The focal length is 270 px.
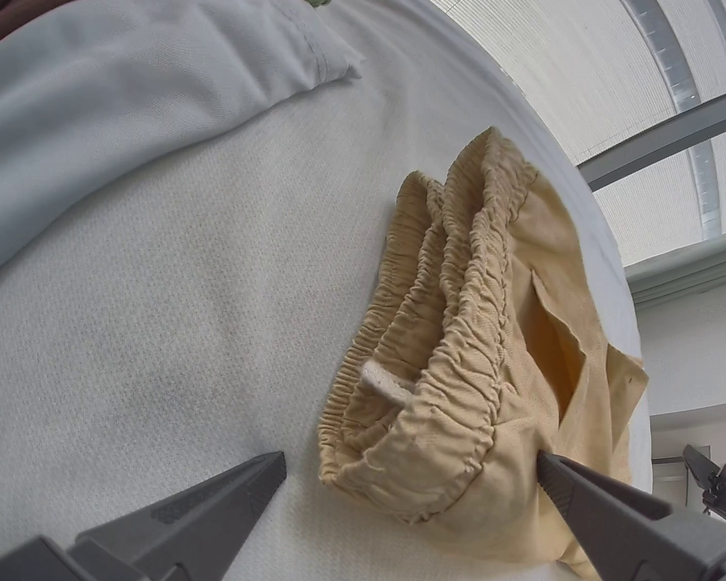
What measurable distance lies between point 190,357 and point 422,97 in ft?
0.83

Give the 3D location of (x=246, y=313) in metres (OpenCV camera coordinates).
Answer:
(-0.039, 0.007, 0.087)

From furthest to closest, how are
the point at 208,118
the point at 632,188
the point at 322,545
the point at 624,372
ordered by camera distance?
1. the point at 632,188
2. the point at 624,372
3. the point at 208,118
4. the point at 322,545

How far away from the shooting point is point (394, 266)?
0.12 meters

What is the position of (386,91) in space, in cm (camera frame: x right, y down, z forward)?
(1.3, -15.1, 18.1)

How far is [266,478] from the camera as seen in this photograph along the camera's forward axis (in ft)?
0.21

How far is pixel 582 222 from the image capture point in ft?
1.53

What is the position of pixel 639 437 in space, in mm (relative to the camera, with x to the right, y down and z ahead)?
(596, 307, 338)

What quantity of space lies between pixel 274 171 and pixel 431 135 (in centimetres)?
13.9

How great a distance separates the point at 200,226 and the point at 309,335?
0.180ft

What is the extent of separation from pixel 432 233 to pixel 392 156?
0.08m

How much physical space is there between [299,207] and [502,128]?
35.6cm

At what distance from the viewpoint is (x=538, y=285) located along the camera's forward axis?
144 millimetres

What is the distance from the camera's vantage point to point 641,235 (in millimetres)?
1026

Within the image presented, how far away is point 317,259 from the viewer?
108mm

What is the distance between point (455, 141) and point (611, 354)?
0.901 ft

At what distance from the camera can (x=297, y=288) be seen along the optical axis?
100 mm

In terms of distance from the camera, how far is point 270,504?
6.6cm

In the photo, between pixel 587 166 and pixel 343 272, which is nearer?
pixel 343 272

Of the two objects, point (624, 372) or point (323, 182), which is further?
point (624, 372)

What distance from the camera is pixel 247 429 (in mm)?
73

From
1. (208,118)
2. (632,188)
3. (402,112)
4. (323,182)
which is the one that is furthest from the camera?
(632,188)
